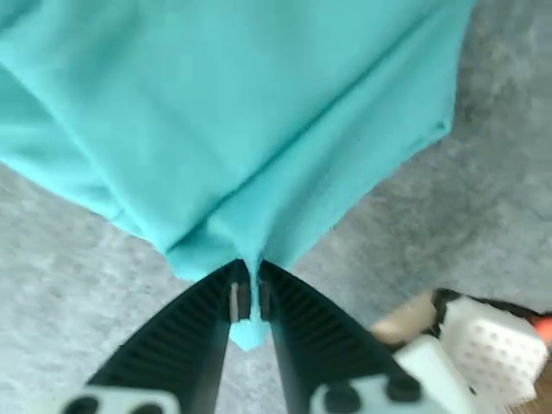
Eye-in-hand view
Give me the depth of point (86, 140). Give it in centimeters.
11.0
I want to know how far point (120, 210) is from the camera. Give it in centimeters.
12.5
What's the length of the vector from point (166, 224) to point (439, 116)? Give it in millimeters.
97
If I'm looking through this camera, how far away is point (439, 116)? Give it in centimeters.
13.1
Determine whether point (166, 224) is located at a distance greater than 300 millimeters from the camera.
No.
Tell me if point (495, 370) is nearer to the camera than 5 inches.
No.
